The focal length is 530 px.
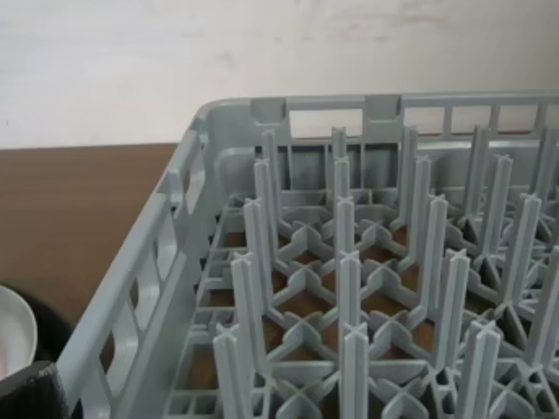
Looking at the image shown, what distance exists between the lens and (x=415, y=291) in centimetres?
35.9

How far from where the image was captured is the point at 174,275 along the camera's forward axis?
313mm

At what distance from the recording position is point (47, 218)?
1.650ft

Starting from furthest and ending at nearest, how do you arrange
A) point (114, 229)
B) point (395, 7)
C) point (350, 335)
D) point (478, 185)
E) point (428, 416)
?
point (395, 7) > point (114, 229) > point (478, 185) > point (428, 416) > point (350, 335)

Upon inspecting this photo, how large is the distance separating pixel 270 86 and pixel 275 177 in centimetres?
19.4

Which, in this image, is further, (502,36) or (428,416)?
(502,36)

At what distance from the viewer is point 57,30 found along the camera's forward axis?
1.891 ft

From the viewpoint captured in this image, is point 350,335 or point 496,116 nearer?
point 350,335

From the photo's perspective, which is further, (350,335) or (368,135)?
(368,135)

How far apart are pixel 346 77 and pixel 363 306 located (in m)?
0.321

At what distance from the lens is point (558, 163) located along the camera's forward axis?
41.6cm

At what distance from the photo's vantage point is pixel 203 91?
0.606 metres

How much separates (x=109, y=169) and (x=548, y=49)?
1.653 ft

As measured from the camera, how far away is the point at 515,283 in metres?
0.321

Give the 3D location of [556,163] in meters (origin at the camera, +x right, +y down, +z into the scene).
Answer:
(0.227, -0.038, 0.415)

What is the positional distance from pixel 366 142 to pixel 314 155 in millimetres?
47

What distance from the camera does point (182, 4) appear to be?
1.827ft

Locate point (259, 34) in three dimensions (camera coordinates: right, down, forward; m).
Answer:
(-0.021, -0.190, 0.571)

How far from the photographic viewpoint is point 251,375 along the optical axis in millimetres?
291

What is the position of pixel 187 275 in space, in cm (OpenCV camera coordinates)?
(-5.7, 4.1, 33.9)

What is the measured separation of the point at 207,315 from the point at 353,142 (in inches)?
7.84

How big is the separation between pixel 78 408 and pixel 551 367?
23.9 centimetres

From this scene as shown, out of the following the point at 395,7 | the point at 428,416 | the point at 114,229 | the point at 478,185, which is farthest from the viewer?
the point at 395,7
